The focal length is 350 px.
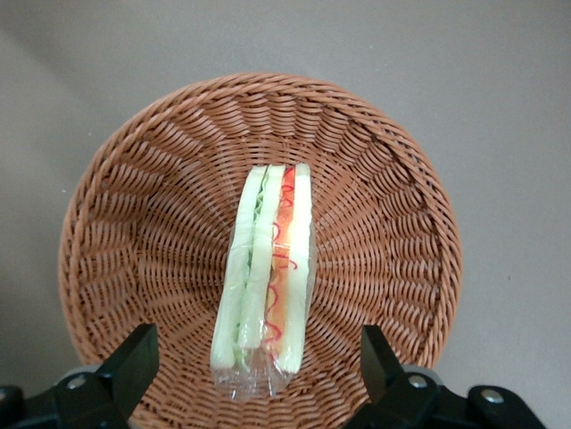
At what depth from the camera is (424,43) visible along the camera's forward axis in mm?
292

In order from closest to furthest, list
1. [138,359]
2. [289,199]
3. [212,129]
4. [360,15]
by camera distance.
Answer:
[138,359]
[289,199]
[212,129]
[360,15]

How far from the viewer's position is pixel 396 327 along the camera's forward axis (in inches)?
11.38

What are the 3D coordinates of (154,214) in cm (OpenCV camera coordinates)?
(-11.1, -0.4, 28.8)

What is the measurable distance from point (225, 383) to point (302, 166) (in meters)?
0.15

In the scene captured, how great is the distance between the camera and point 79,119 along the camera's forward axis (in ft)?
0.94

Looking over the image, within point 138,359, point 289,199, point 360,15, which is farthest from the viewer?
point 360,15

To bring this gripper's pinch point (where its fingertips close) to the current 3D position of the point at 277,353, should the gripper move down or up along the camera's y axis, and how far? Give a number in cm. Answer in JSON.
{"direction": "down", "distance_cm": 1.9}

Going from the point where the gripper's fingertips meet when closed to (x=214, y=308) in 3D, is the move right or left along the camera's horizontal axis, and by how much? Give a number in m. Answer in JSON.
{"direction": "left", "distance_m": 0.051}

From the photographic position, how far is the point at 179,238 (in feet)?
0.95

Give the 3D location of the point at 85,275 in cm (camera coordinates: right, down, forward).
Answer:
(-15.0, 4.2, 25.5)

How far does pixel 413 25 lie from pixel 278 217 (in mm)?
206

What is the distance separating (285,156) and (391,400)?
21.7 centimetres

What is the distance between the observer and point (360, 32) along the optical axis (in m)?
0.29

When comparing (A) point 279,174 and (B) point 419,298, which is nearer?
(A) point 279,174

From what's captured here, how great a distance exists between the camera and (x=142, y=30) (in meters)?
0.28

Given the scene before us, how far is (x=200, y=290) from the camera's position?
295 mm

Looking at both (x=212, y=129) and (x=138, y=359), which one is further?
(x=212, y=129)

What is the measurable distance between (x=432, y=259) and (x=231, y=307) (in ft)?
0.52

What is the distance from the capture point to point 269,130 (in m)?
0.28

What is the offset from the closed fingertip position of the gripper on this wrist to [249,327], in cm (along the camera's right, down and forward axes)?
(-0.9, 0.6, 2.2)

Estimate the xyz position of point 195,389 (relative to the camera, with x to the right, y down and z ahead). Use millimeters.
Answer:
(-78, 144, 291)

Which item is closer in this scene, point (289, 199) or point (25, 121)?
point (289, 199)

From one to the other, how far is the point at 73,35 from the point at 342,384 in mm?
364

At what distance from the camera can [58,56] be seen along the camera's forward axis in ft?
0.91

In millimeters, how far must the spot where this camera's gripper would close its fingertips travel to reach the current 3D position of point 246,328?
25

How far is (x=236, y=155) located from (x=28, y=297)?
8.67 inches
